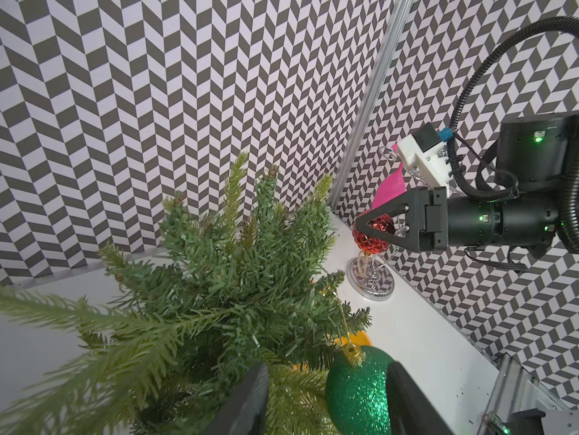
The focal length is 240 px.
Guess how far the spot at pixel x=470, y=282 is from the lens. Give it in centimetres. Approximately 62.8 centimeters
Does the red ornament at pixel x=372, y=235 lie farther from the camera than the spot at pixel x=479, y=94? No
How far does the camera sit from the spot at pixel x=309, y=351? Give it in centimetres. Approximately 20.8 centimeters
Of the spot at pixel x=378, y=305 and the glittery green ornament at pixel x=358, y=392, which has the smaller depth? The glittery green ornament at pixel x=358, y=392
